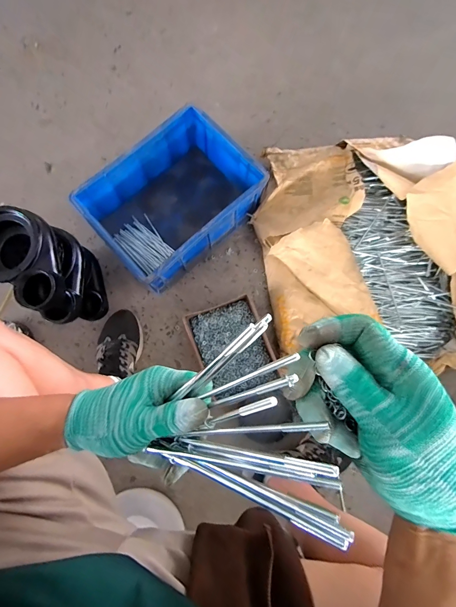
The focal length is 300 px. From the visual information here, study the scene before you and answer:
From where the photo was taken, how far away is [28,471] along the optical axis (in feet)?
1.177

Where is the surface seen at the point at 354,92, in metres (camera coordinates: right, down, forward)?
(0.384, -0.641, 0.905)

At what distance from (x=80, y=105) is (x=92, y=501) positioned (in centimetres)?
106.8

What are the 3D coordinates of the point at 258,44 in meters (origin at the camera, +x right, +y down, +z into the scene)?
(0.098, -0.841, 0.969)

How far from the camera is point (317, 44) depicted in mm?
975

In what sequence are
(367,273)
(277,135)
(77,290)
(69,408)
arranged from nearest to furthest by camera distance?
(69,408) → (77,290) → (367,273) → (277,135)

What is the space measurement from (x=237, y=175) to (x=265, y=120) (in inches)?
9.70

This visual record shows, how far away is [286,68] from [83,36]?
0.644 metres

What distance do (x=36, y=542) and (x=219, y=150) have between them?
83.6 centimetres

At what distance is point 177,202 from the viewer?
0.859 meters

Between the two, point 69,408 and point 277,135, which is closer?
point 69,408

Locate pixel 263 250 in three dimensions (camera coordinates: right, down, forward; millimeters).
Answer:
(95, -145, 810)

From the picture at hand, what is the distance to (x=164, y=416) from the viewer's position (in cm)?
24.5

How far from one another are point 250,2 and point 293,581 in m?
1.491

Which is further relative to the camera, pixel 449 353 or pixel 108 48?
pixel 108 48

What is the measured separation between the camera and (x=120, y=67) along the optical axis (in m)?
0.934

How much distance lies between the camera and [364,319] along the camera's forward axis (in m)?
0.213

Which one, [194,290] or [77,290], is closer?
[77,290]

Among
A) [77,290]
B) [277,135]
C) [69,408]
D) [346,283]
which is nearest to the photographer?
[69,408]

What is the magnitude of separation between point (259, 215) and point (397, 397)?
679 mm

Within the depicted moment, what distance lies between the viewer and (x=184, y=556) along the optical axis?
0.400 metres

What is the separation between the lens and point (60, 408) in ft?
0.886

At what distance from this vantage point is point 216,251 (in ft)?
2.730
